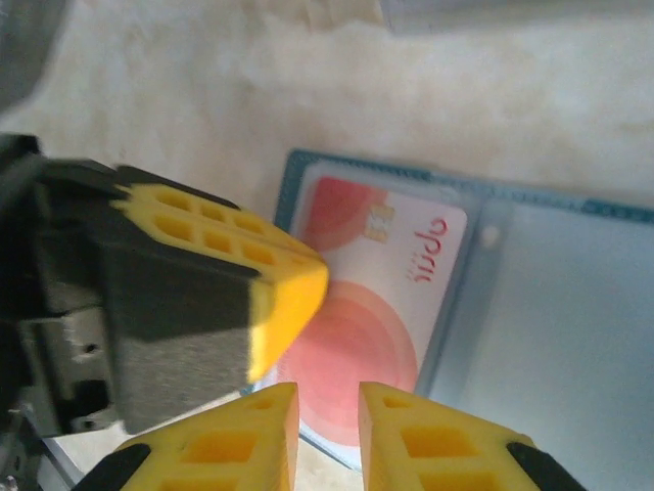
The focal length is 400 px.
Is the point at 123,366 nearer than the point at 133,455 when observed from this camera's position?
No

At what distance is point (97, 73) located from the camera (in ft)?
0.819

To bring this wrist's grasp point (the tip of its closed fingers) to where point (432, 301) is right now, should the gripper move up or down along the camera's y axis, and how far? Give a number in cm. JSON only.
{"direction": "up", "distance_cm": 2.0}

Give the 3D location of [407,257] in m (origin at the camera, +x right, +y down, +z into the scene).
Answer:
(0.025, 0.002, 0.124)

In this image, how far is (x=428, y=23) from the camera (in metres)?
0.131

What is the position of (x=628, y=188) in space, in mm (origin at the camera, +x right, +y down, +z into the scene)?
(77, -16, 101)

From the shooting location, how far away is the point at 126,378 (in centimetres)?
9.8

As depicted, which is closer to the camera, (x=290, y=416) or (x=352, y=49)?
(x=290, y=416)

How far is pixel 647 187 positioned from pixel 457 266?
5.0 cm

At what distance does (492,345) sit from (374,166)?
0.226 feet

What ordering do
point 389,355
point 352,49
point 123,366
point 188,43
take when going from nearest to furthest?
1. point 123,366
2. point 389,355
3. point 352,49
4. point 188,43

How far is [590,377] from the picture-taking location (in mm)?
97

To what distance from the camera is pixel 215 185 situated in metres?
0.187

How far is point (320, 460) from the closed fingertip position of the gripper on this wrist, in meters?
0.071

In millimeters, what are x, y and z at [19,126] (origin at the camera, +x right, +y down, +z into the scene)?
(-242, -97, 314)

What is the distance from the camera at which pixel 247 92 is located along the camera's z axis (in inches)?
6.96

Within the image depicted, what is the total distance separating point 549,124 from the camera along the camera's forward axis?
112 millimetres

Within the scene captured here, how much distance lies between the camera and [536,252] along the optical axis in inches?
4.12

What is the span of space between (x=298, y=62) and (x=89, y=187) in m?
0.098

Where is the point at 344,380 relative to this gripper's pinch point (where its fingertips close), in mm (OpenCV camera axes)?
(5, 8, 41)

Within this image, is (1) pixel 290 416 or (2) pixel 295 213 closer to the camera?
(1) pixel 290 416

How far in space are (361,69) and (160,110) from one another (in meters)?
0.120

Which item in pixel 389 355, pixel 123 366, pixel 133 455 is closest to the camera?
pixel 133 455

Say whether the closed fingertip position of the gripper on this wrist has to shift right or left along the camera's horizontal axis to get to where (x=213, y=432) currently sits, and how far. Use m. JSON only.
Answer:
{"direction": "left", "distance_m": 0.021}

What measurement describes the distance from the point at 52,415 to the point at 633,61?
173 mm

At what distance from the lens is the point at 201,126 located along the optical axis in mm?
193

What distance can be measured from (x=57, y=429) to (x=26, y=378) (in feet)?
0.064
